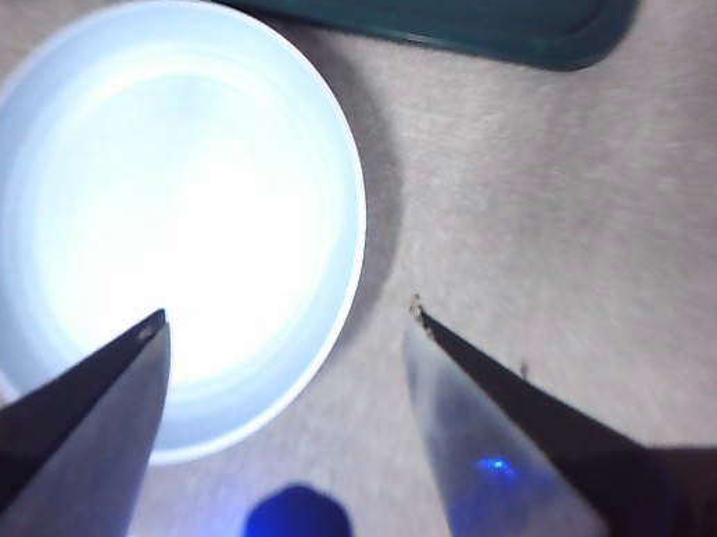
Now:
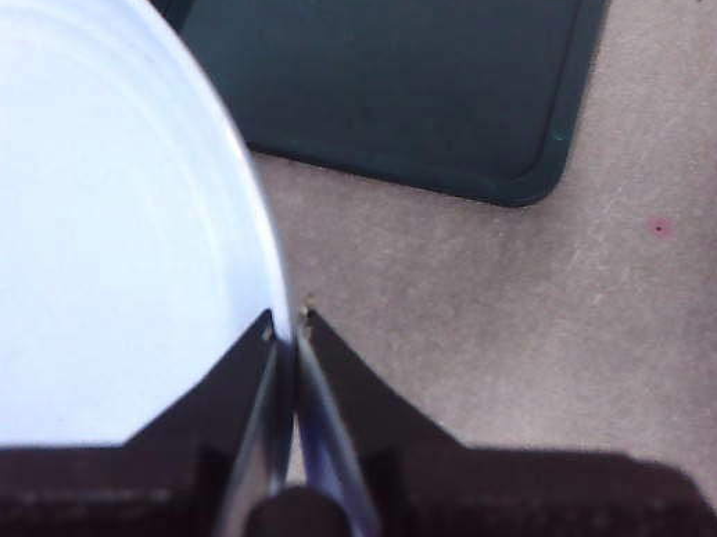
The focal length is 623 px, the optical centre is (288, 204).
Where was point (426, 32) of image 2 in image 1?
out of view
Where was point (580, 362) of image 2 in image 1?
[641, 261]
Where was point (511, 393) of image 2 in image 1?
[554, 298]
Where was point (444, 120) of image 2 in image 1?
out of view
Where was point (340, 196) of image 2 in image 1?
[348, 67]
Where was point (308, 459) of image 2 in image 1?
on the gripper
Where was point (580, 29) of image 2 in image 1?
out of view
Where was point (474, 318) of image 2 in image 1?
[512, 211]
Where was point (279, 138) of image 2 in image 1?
out of view
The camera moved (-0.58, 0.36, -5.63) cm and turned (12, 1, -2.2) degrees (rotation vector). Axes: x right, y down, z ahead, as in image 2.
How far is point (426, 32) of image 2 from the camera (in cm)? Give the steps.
Same point in image 1: out of view, so can't triangulate
Depth ~ 35.3 cm
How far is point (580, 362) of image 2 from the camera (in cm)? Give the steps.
Same point in image 1: (641, 261)
Lens distortion: small
With the camera's turn undone = (641, 261) rotated by (-12, -1, 2.2) degrees = (637, 410)
Disparity in x = 637 - 580 = 57 px
Pixels from centre = 637 - 288 = 349 px
Depth = (focal length * move right - pixels from centre * move ahead) / disparity = (623 * (-0.58) - 349 * (-5.63)) / 57 = (-361.34 - (-1964.87)) / 57 = 1603.53 / 57 = 28.1 cm
